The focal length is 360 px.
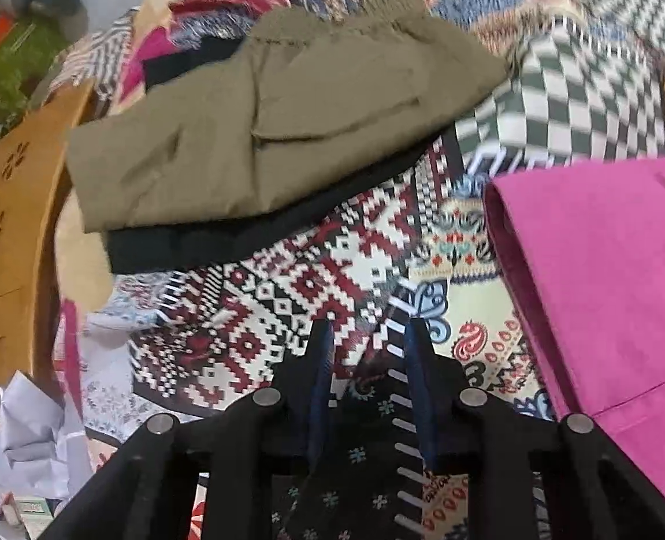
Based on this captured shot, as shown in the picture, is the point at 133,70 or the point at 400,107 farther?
the point at 133,70

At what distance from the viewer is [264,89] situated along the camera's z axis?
0.250 m

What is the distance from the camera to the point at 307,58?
250mm

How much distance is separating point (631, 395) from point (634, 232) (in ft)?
0.208

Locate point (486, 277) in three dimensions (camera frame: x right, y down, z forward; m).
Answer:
(0.065, 0.004, 0.141)

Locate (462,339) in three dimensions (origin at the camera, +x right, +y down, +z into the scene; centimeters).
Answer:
(5.1, 2.8, 13.4)

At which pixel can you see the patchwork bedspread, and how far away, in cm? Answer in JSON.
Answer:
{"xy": [263, 325], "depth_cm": 20.5}

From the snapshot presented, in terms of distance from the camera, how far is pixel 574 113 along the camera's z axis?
0.137m

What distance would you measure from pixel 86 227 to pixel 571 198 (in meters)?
0.294

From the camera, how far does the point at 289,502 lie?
0.128 meters

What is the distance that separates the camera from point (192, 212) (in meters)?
0.225

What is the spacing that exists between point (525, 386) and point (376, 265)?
90mm

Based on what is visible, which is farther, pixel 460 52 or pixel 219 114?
pixel 219 114

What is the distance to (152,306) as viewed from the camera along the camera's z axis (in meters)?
0.201

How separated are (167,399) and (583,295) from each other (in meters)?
0.227

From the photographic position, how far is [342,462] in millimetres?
124

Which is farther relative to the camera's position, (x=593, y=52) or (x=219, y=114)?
(x=219, y=114)

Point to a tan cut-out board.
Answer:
[8, 227]

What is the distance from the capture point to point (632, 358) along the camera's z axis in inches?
3.21
